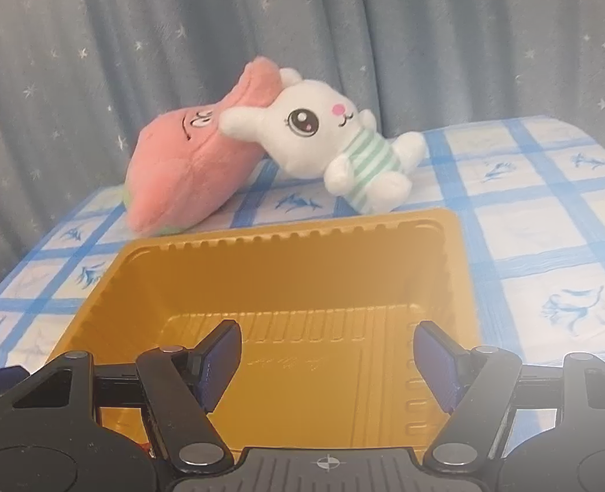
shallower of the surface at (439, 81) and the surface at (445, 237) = The surface at (445, 237)
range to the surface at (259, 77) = 39.9 centimetres
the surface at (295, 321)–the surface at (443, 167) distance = 27.2 centimetres
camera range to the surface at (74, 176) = 77.6 centimetres
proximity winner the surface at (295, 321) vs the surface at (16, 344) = The surface at (295, 321)
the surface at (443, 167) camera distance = 47.9 centimetres
